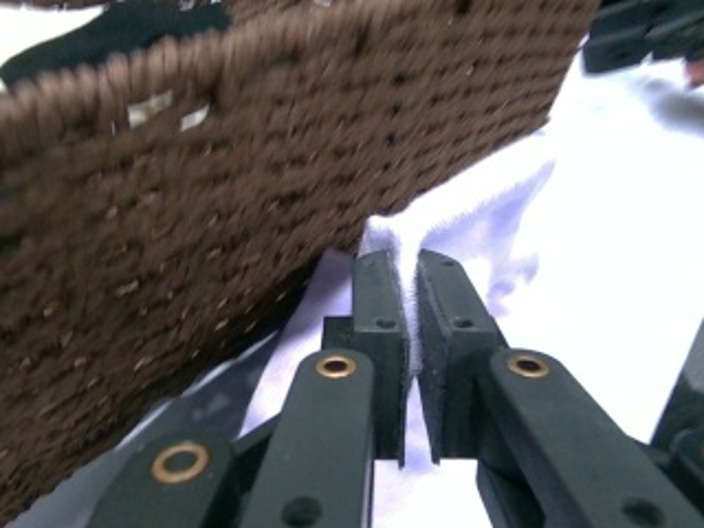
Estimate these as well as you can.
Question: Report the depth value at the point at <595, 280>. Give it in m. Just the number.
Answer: 0.243

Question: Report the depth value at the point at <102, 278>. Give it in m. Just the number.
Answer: 0.109

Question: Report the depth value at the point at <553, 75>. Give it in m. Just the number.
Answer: 0.279

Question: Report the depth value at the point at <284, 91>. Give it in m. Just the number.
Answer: 0.118

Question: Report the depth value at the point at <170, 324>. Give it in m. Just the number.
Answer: 0.139

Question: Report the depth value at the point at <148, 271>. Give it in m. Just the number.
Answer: 0.120

